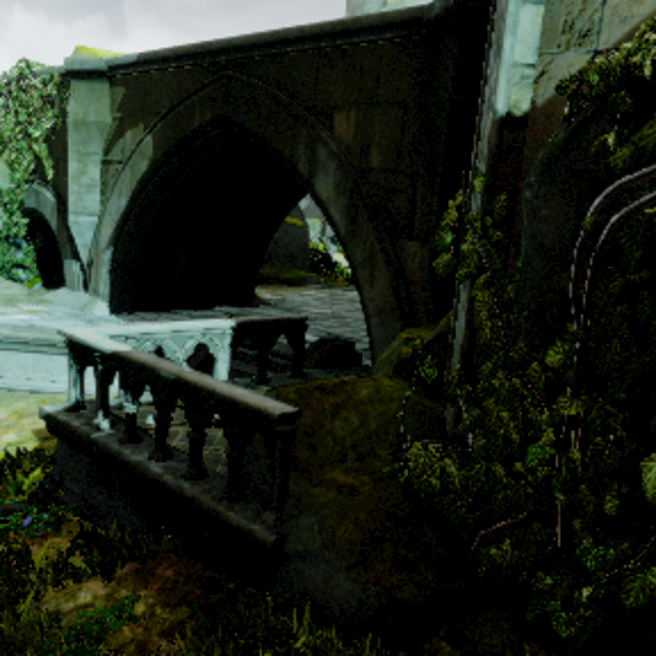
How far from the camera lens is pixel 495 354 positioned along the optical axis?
517cm

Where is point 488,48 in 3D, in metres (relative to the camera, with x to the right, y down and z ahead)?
(1.27, -2.23, 6.00)

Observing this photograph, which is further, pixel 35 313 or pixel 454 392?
pixel 35 313

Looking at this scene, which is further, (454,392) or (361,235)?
(361,235)

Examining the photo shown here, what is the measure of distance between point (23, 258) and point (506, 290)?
1518cm

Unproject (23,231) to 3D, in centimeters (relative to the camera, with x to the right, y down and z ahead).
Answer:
(-734, -231, 1727)

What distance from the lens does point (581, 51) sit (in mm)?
5347

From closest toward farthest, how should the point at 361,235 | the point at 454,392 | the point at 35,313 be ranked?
the point at 454,392, the point at 361,235, the point at 35,313

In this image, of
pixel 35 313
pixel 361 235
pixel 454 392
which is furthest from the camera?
pixel 35 313

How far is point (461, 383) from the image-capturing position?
5.63 m

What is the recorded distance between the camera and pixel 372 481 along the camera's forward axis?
5.64 m

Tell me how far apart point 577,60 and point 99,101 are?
1151cm

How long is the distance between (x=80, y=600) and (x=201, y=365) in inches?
272

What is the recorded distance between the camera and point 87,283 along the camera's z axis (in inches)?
605

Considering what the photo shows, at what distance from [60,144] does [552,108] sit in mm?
13271

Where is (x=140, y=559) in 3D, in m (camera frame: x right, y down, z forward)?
(-1.76, 2.16, 6.63)

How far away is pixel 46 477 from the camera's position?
834 cm

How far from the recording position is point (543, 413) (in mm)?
4847

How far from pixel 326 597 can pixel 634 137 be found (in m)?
3.52

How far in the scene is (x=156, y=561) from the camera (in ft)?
21.4

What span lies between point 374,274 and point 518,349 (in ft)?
16.3

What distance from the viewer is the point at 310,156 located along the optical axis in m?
10.5
